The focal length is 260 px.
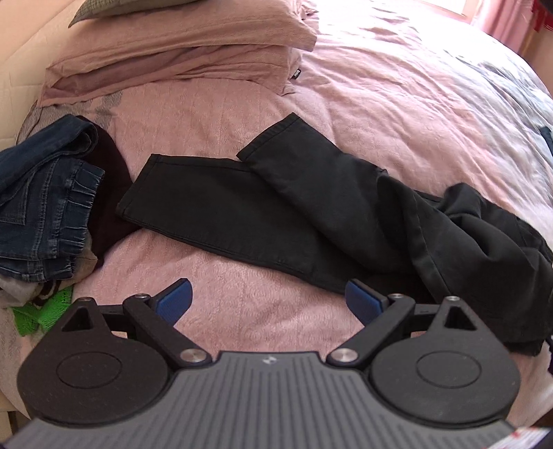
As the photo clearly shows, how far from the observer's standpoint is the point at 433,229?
0.274 meters

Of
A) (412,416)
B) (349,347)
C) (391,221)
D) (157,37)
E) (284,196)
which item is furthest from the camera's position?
(157,37)

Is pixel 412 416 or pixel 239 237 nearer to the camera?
pixel 412 416

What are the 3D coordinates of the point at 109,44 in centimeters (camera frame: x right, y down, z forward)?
(-37.2, -40.8, 40.8)

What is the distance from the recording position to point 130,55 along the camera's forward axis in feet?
1.409

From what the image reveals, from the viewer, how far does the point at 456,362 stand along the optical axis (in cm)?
4.7

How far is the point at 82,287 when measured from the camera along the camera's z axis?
305 millimetres

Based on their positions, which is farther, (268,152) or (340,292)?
(268,152)

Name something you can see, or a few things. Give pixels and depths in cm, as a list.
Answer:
- pink bedspread [397,97]: 43.8 cm
- black pants [311,214]: 34.1 cm

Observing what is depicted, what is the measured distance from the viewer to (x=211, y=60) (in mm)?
446

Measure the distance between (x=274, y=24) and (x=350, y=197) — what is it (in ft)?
1.139

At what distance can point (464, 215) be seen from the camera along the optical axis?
26.8 cm

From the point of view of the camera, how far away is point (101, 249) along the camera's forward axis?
32.0 cm

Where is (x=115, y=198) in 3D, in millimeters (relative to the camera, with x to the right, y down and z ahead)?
(-244, -33, 357)

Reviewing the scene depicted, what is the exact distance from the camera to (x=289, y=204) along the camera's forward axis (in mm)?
354

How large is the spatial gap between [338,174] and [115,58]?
55.4cm

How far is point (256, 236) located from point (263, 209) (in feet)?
0.132

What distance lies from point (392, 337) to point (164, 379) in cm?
6.9
